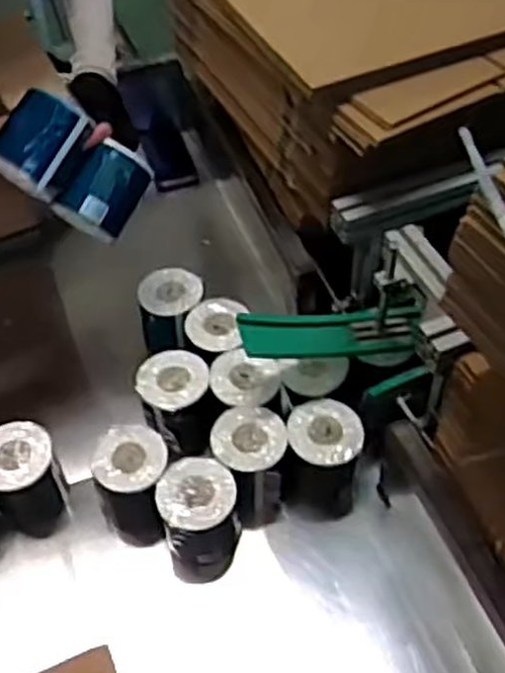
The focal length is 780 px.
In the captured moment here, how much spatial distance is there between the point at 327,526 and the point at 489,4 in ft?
2.441

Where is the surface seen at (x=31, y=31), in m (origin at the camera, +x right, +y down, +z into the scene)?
(-0.299, -0.412, 1.035)

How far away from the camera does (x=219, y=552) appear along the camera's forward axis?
38.93 inches

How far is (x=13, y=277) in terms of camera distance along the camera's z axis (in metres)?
1.167

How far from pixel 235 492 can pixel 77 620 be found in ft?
0.957

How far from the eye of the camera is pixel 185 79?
136.9 cm

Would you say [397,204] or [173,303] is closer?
[397,204]

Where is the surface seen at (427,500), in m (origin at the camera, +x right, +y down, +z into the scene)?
(0.202, 0.190, 0.918)

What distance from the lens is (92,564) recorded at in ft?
3.466

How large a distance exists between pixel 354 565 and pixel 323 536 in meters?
0.071

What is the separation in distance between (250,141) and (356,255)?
277 mm

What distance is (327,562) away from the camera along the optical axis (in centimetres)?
120.4

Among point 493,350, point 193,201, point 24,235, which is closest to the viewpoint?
point 493,350

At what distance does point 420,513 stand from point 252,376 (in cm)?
26.9

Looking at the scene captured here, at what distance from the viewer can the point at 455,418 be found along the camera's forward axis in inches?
34.32

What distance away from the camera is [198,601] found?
103.6 cm

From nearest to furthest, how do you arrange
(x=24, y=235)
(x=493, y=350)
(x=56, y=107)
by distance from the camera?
(x=493, y=350), (x=56, y=107), (x=24, y=235)

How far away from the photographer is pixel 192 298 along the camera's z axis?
1.107 meters

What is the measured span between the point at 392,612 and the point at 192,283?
1.756ft

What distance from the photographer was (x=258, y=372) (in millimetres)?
1034

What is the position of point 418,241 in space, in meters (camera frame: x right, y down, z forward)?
(0.194, -0.111, 0.919)

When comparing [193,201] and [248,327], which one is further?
[193,201]
